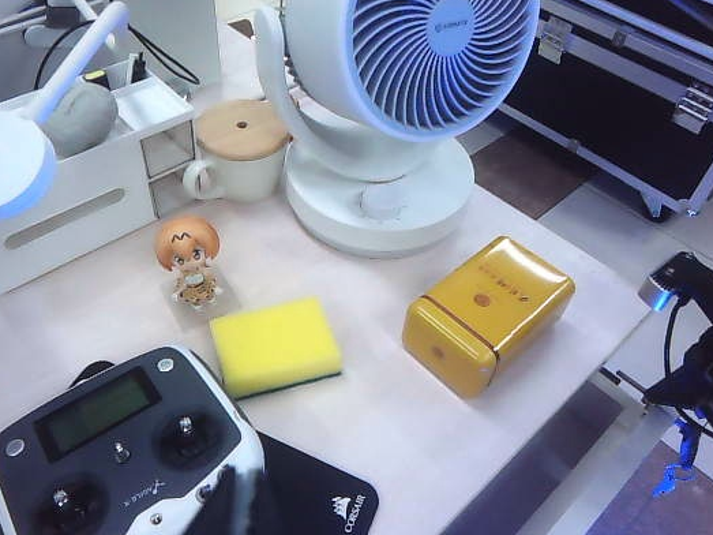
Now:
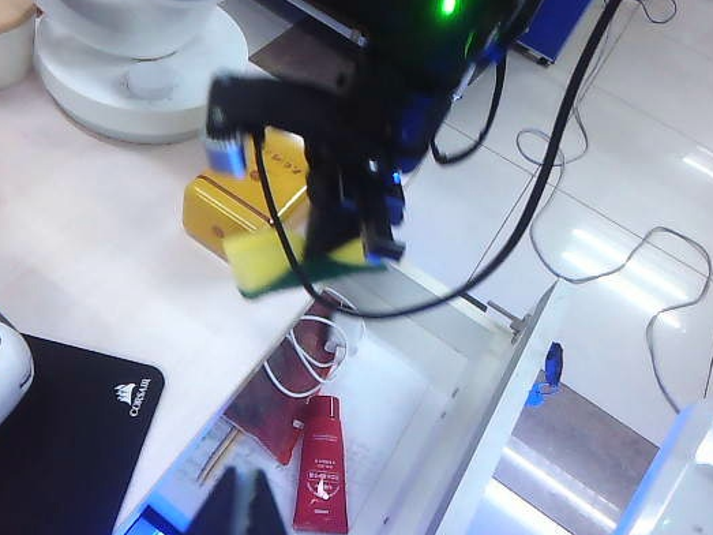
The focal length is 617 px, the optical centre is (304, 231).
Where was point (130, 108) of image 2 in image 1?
[362, 226]
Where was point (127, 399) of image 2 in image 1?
[342, 513]
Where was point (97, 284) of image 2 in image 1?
[321, 390]
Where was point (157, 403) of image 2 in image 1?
[371, 522]
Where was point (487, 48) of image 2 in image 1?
moved
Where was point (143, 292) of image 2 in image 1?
[362, 404]
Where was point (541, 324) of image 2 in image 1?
out of view
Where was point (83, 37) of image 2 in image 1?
[327, 162]
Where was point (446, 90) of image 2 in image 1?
moved
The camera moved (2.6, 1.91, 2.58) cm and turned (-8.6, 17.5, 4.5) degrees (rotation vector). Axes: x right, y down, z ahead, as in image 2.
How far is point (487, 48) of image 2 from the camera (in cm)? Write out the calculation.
Match in image 1: it moved, so can't triangulate
Depth ≈ 30.3 cm
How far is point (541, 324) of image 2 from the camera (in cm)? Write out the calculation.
Match in image 1: out of view, so can't triangulate
Depth ≈ 60.3 cm
